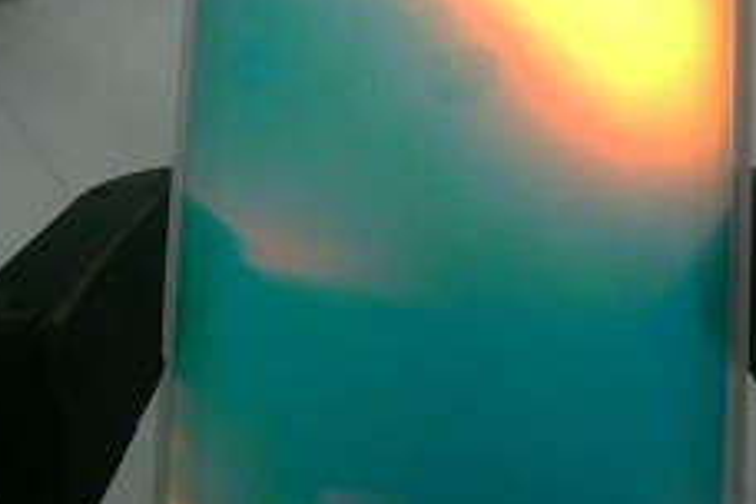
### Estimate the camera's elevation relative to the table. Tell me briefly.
It's 0.206m up.

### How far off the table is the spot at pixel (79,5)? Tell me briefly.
Its height is 0.000m.

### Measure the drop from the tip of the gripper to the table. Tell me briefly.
The tips are 0.106m up.

